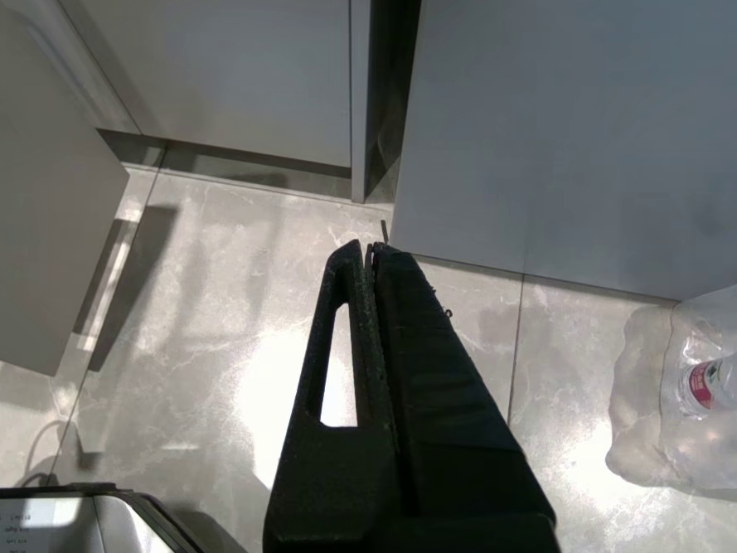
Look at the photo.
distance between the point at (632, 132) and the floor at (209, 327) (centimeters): 58
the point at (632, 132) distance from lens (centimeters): 46
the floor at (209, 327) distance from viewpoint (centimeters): 76
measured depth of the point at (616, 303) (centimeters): 78
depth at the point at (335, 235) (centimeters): 81
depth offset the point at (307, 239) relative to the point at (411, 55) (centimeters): 36
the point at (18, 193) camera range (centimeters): 51
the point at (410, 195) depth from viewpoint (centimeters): 63
